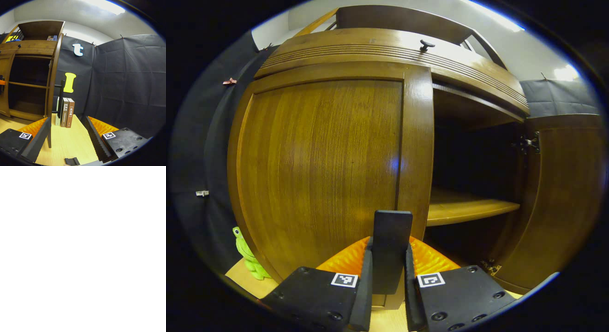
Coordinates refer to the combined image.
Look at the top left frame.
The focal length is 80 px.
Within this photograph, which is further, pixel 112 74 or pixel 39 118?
pixel 112 74

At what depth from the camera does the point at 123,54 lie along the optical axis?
31.40 inches

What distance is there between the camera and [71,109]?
1.772 feet

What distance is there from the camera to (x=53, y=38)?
64.7 centimetres

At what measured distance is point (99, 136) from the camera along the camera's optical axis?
7.1 centimetres

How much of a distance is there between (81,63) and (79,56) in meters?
0.132

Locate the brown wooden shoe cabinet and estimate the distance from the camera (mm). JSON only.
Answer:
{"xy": [28, 80], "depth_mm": 649}

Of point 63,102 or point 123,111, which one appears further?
point 123,111

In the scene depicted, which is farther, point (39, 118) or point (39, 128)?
point (39, 118)

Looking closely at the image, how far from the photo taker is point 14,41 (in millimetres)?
308

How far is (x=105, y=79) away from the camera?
993 mm

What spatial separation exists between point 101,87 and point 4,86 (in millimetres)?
1088

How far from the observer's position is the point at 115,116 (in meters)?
0.750

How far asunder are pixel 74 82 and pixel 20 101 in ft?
2.664

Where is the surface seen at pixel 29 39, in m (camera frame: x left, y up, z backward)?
(0.692, 0.715, -0.656)

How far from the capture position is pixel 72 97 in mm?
1111

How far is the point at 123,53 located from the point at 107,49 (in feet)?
1.020

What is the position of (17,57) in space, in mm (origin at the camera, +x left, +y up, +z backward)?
(468, 223, -357)
